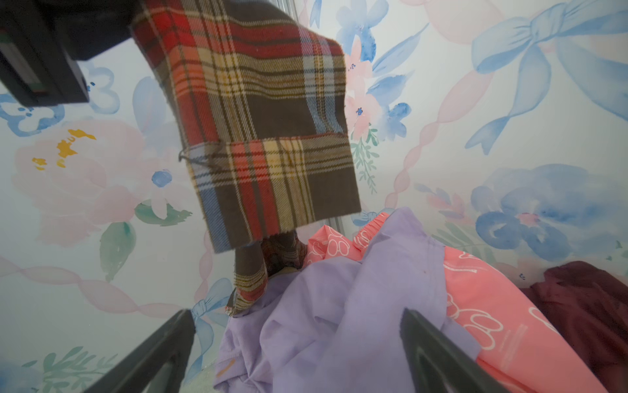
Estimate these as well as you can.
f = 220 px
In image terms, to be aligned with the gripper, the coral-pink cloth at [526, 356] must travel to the left.
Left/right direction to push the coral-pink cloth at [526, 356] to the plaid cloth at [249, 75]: left.
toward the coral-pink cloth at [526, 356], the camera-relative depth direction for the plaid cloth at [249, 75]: farther
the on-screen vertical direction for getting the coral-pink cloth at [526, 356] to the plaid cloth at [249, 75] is up
